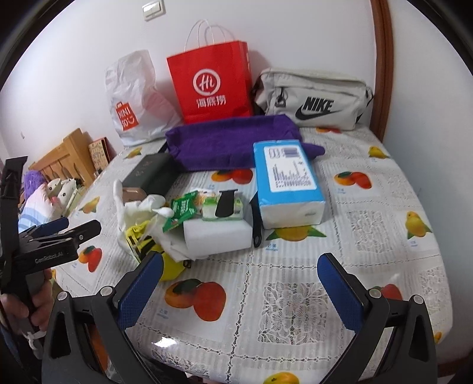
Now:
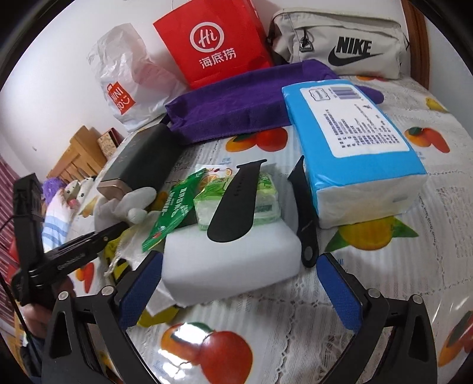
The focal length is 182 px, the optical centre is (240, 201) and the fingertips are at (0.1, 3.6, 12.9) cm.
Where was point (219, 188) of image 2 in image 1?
[214, 201]
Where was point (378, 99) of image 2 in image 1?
[320, 153]
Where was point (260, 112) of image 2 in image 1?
[237, 157]
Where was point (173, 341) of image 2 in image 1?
[174, 293]
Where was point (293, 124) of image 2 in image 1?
[256, 170]
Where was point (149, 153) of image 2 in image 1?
[159, 173]
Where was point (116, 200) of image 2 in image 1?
[138, 201]
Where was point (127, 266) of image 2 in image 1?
[151, 241]
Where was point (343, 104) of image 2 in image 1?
[286, 161]
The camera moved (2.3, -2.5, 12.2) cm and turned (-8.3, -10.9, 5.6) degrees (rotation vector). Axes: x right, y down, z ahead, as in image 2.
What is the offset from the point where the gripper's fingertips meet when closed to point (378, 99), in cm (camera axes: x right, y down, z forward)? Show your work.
In image 1: (320, 153)
Lens distortion: too large to triangulate
Depth by eye ~ 17.0 cm
Right of the camera ~ 19.3 cm
Down from the camera ~ -14.2 cm
Offset = (right, down, depth) - fingertips = (19.3, -14.2, 17.0) - (0.1, 3.6, 12.9) = (19.2, -17.8, 4.1) cm
If I closed now, would that point be between the fingertips? no
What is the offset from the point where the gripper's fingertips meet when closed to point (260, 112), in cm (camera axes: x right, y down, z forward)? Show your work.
In image 1: (237, 157)
Lens distortion: too large to triangulate
Depth by eye ~ 21.5 cm
Right of the camera ~ 2.6 cm
Down from the camera ~ -11.5 cm
Offset = (right, down, depth) - fingertips = (2.6, -11.5, 21.5) - (0.1, 3.6, 12.9) = (2.5, -15.1, 8.6) cm
If I closed now, would that point be between the fingertips? no
